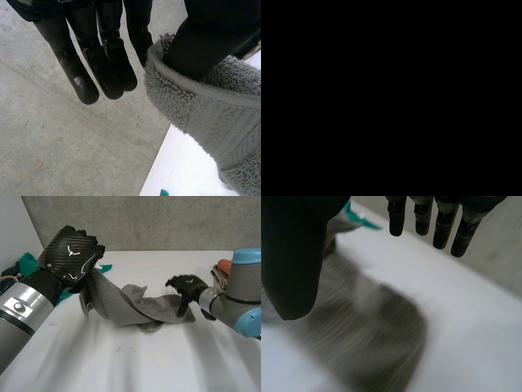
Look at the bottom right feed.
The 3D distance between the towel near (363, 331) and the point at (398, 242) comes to 38 centimetres.
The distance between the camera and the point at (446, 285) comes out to 38 centimetres.
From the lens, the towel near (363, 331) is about 19 centimetres away.
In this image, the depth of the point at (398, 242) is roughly 51 centimetres.
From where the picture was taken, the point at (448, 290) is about 36 centimetres away.
